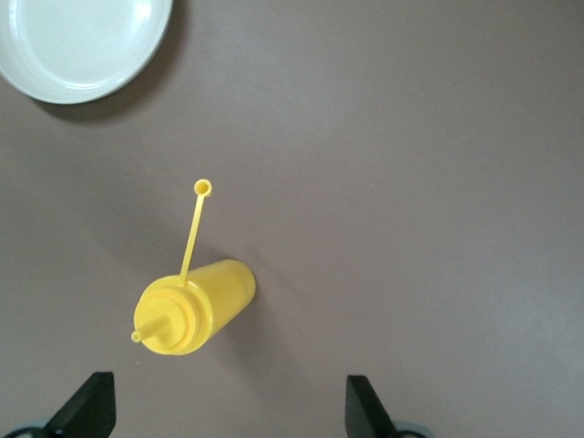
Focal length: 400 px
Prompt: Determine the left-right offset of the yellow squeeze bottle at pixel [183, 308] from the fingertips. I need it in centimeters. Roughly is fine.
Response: 3 cm left.

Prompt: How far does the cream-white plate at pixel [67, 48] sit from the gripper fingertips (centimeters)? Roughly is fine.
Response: It measures 38 cm.

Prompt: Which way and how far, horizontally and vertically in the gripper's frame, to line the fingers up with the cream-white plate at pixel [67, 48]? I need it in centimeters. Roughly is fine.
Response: Move the gripper 18 cm left and 22 cm up.

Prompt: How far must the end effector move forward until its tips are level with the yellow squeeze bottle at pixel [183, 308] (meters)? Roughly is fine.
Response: About 0.06 m.

